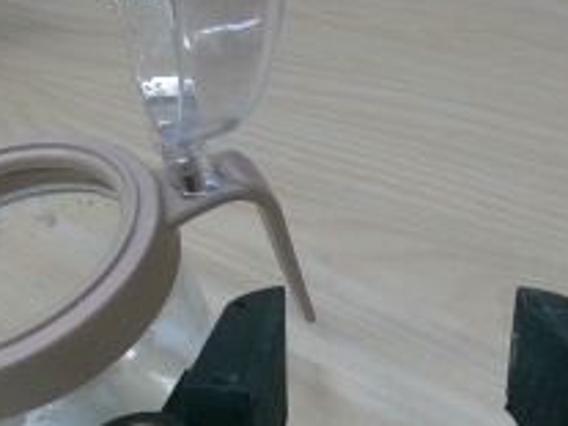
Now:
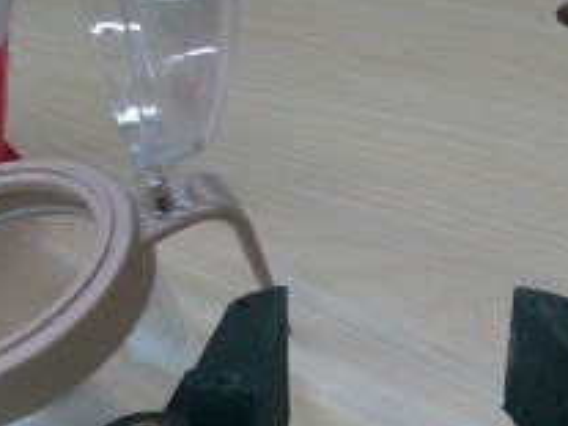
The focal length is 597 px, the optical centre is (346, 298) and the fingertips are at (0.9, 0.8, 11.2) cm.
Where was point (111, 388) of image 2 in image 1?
[134, 376]
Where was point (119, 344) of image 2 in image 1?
[143, 331]
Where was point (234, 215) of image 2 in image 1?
[263, 196]
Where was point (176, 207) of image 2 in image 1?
[204, 187]
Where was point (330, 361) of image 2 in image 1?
[353, 349]
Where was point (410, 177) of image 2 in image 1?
[432, 161]
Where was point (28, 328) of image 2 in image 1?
[48, 314]
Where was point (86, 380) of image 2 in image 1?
[109, 367]
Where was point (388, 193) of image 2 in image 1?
[410, 178]
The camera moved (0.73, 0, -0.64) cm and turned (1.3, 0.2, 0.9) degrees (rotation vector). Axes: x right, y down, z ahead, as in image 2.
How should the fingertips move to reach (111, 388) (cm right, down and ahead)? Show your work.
Match in image 1: (134, 376)
Lens distortion: small
Without the rotation = (134, 376) rotated by (-1.3, -0.2, -0.9) degrees = (132, 393)
Parallax in x = 132 - 111 = 21 px
Pixels from centre = 132 - 346 = -214 px
Depth = (focal length * move right - pixels from centre * move ahead) / parallax = (597 * 0.73 - (-214) * (-0.64)) / 21 = (435.81 - 136.96) / 21 = 298.85 / 21 = 14.2 cm
Right of the camera = (x - centre x) * depth / focal length = (111 - 346) * 14.2 / 597 = -5.6 cm
Down from the camera = (y - centre y) * depth / focal length = (388 - 298) * 14.2 / 597 = 2.1 cm
Offset = (right, down, depth) - fingertips = (-5.6, 2.1, 14.2) - (0.9, 0.8, 11.2) = (-6.5, 1.3, 3.0) cm
Is that point where the fingertips would close? no
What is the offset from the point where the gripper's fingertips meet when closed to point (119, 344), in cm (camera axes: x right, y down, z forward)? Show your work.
Match in image 1: (143, 331)
Lens distortion: small
Without the rotation = (143, 331) rotated by (-1.3, -0.2, -0.9) degrees = (141, 348)
Parallax in x = 141 - 119 = 22 px
Pixels from centre = 141 - 346 = -205 px
Depth = (focal length * move right - pixels from centre * move ahead) / parallax = (597 * 0.73 - (-205) * (-0.64)) / 22 = (435.81 - 131.2) / 22 = 304.61 / 22 = 13.8 cm
Right of the camera = (x - centre x) * depth / focal length = (119 - 346) * 13.8 / 597 = -5.2 cm
Down from the camera = (y - centre y) * depth / focal length = (344 - 298) * 13.8 / 597 = 1.1 cm
Offset = (right, down, depth) - fingertips = (-5.2, 1.1, 13.8) - (0.9, 0.8, 11.2) = (-6.1, 0.3, 2.6) cm
Is that point where the fingertips would close? no
